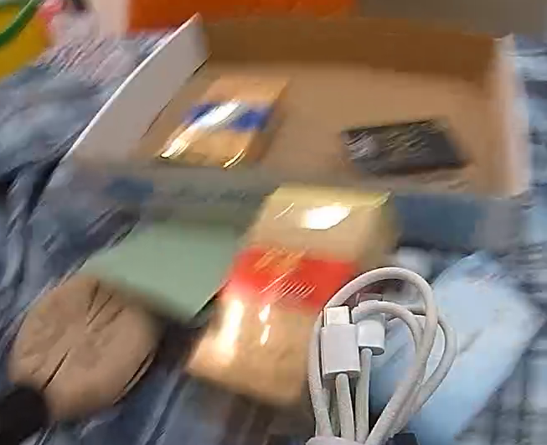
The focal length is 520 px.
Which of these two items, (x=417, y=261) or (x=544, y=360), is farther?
(x=417, y=261)

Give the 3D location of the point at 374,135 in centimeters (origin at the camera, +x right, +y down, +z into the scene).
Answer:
(5.5, -4.9, 28.1)

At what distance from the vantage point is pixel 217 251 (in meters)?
0.239

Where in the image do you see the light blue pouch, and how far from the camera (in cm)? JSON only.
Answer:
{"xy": [475, 338], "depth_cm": 17.6}

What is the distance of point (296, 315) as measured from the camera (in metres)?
0.187

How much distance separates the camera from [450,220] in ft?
0.748

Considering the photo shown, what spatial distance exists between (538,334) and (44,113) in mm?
366

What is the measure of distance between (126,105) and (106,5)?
166.7 cm

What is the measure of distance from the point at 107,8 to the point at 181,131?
1.703 metres

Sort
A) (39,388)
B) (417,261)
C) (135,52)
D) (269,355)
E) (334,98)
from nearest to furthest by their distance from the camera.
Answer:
(39,388) < (269,355) < (417,261) < (334,98) < (135,52)

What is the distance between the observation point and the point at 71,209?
0.305 m

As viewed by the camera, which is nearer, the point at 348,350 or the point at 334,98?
the point at 348,350

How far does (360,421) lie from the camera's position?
115 mm

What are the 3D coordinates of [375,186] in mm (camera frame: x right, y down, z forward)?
(45, -17, 228)

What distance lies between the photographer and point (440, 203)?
223 mm

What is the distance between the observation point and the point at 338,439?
103mm

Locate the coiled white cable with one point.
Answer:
[354, 421]

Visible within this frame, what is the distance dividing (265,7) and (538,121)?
45.1 centimetres

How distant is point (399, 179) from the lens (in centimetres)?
26.2
